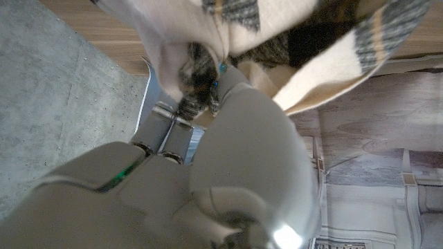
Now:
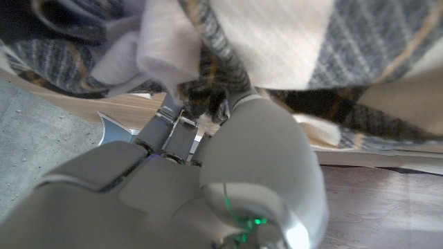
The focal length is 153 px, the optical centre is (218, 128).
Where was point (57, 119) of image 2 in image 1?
[109, 69]
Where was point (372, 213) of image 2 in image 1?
[398, 111]
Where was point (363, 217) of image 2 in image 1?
[387, 115]
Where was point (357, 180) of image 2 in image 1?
[384, 86]
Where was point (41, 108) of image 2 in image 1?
[98, 58]
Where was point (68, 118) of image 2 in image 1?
[116, 70]
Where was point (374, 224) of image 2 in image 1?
[398, 120]
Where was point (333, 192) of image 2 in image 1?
[359, 99]
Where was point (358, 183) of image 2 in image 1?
[385, 88]
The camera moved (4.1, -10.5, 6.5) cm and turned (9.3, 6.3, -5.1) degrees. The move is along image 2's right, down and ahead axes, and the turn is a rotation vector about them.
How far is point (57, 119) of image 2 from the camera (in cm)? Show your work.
Match in image 1: (109, 69)
Lens distortion: small, but non-square pixels can throw off triangulation
Depth ≈ 40.3 cm
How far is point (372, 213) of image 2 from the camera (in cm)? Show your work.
Match in image 1: (398, 111)
Lens distortion: small, but non-square pixels can throw off triangulation
Depth ≈ 31.6 cm
